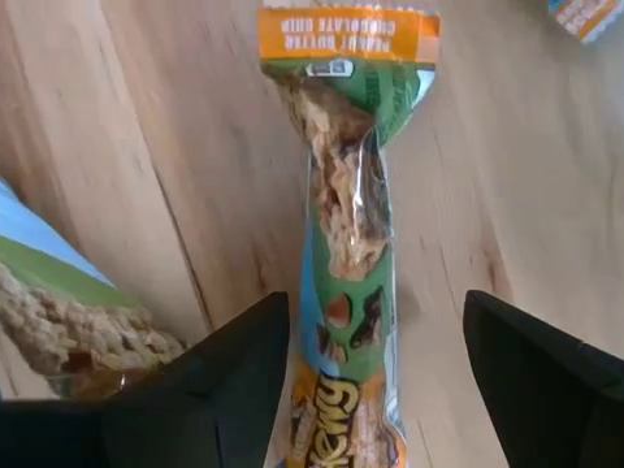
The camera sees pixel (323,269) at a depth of 0.095 metres.
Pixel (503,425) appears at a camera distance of 0.082 metres.
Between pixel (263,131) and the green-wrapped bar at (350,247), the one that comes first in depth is the green-wrapped bar at (350,247).
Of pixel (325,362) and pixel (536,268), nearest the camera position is pixel (325,362).
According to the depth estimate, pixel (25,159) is 0.126 metres from the camera.
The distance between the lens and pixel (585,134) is 0.114 metres.
